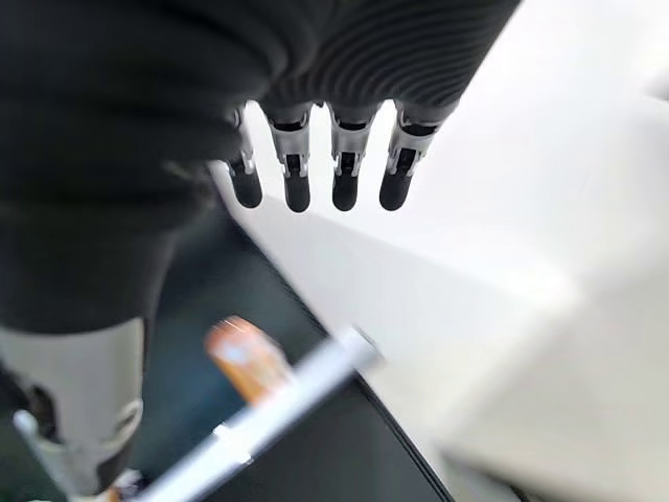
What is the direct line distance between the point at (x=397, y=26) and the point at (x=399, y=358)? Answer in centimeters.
approx. 75.9 cm

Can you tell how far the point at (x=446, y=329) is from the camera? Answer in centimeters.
approx. 74.3 cm

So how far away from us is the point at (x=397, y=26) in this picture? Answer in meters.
approx. 0.067 m

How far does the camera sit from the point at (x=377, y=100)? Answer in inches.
approx. 3.6 in

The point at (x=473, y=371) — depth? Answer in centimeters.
approx. 69.5 cm

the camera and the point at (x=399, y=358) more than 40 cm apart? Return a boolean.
true

